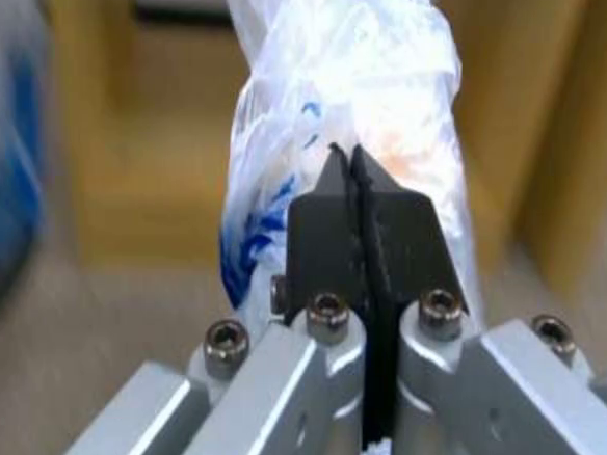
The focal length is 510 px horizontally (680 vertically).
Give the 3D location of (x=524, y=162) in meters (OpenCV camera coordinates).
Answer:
(0.290, -0.065, 0.662)

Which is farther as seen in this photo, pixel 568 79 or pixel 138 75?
pixel 138 75

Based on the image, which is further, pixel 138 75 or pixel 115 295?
pixel 138 75

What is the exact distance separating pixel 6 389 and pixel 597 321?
0.761m

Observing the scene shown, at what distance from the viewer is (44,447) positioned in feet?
1.732

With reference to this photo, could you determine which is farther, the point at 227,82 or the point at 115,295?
the point at 227,82

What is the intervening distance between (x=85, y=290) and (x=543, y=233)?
2.138 ft

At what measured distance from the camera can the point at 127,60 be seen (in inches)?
31.29

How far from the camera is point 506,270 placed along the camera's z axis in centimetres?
77.0

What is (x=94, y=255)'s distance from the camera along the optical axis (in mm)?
663

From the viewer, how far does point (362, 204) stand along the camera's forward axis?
124mm

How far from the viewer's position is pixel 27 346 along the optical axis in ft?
1.960

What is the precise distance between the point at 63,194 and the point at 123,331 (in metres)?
0.239

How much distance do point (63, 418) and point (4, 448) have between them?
0.057m

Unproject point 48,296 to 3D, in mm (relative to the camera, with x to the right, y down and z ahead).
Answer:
(-325, 65, 646)

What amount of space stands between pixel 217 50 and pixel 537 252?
59.9cm

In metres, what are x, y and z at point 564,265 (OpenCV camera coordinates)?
(0.369, 0.040, 0.716)

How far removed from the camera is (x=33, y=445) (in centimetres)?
52.8

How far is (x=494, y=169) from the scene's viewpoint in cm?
72.8

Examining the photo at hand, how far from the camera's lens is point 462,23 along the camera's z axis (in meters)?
0.811

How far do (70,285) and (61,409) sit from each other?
14.7 cm
